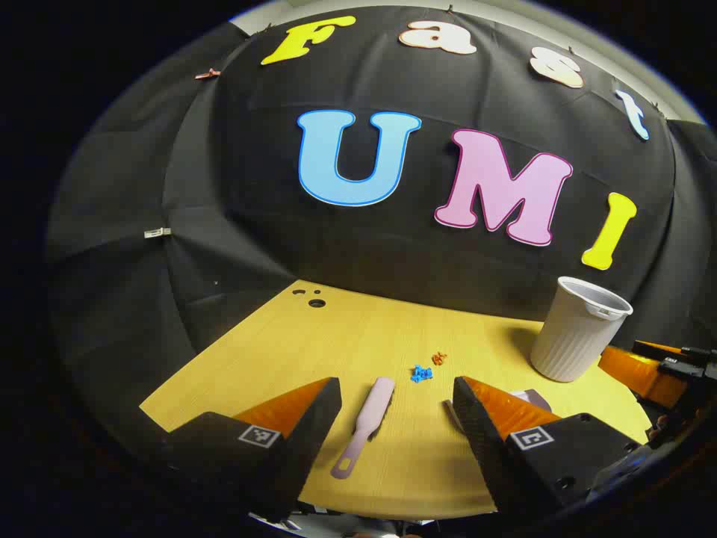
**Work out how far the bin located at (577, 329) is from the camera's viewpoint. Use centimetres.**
approx. 34.9 centimetres

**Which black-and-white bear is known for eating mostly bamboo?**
The giant panda

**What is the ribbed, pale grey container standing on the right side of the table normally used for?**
It is normally used for holding rubbish.

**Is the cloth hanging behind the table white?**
No, it's black.

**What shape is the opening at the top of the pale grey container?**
Round

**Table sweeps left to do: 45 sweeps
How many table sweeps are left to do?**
There are 45 sweeps left to do.

